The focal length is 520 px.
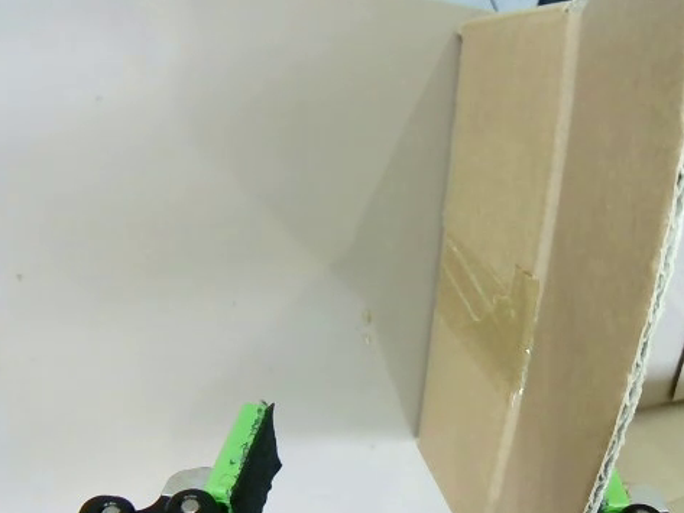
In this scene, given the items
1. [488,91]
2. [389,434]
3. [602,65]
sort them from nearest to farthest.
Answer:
[602,65] → [488,91] → [389,434]

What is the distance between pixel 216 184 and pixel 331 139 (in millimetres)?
62

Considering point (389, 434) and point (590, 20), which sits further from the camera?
point (389, 434)

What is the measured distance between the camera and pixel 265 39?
0.781 ft

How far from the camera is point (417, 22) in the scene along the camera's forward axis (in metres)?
0.25

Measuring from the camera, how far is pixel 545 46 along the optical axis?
171 mm

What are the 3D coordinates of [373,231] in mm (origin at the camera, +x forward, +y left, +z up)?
(278, -17, 13)

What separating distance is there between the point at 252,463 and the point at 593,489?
0.08 metres

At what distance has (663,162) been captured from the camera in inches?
3.45

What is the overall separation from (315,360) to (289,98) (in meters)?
0.14

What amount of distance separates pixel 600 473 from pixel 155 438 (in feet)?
0.86

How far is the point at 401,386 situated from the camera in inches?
12.27

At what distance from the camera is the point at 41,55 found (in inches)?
8.54

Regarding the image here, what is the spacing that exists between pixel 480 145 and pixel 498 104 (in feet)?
0.08

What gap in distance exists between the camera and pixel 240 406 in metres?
0.29

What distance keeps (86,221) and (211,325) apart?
0.287 ft

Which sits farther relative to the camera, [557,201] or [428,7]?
[428,7]

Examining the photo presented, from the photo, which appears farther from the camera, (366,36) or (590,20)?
(366,36)

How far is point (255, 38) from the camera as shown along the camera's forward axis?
0.777 ft

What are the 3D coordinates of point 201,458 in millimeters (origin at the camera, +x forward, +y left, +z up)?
(300, 88, -123)

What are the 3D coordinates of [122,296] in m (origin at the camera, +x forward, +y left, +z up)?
(0.262, 0.117, -0.020)

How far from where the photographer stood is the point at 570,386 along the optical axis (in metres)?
0.13

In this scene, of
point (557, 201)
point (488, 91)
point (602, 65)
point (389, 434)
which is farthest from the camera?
point (389, 434)
